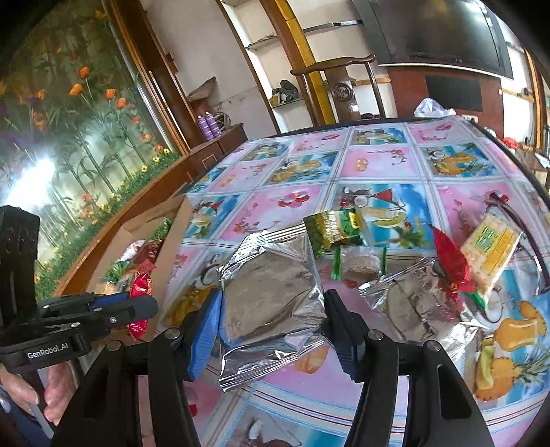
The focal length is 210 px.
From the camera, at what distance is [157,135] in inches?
47.05

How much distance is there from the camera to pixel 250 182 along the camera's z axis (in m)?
0.43

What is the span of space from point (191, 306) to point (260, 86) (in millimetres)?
1493

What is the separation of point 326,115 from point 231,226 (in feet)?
4.51

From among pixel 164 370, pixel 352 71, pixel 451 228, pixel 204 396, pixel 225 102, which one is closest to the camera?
pixel 164 370

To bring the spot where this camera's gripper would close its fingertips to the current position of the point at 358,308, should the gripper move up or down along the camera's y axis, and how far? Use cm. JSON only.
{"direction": "down", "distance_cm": 2.1}

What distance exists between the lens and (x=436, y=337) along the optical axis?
9.0 centimetres

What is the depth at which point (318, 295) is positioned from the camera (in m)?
0.11

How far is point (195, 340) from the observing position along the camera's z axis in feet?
0.24

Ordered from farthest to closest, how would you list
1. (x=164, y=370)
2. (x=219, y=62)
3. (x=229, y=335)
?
(x=219, y=62) > (x=229, y=335) > (x=164, y=370)

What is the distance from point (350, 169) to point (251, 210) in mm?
177

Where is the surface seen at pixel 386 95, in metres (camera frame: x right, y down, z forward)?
(0.822, -1.013, 1.090)

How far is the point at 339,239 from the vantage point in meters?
0.19

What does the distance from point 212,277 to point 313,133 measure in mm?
509

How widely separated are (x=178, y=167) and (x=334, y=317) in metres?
1.44

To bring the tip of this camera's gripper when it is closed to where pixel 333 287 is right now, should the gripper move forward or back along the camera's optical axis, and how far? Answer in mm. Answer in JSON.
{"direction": "forward", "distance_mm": 47}

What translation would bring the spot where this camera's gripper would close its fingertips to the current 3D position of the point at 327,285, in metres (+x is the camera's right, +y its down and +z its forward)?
(0.048, 0.007, 0.051)

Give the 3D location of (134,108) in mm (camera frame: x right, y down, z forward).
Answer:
(-915, -860, 988)

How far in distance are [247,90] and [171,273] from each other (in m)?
1.69

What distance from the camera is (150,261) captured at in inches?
10.97

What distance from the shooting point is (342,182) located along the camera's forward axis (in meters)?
0.30

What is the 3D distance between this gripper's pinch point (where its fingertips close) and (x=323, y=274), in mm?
78

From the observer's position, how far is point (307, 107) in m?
1.27

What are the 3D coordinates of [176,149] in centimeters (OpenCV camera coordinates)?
(-68.1, -62.6, 130.7)

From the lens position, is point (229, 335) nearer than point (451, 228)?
Yes

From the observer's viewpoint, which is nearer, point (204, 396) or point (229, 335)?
point (229, 335)
